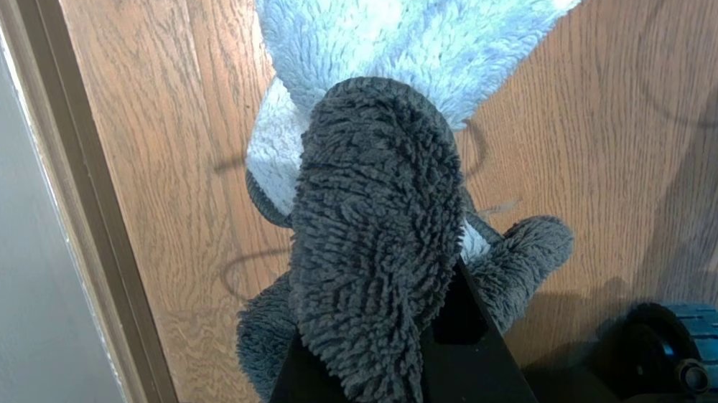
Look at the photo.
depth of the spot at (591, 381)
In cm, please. Roughly 53.7 cm.
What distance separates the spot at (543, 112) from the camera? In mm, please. Depth: 490 mm.
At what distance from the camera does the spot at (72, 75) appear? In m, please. 0.456 m.
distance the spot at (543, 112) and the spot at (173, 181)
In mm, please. Roughly 400 mm.
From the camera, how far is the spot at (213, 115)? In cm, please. The depth is 48.8 cm.
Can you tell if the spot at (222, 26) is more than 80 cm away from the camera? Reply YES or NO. NO
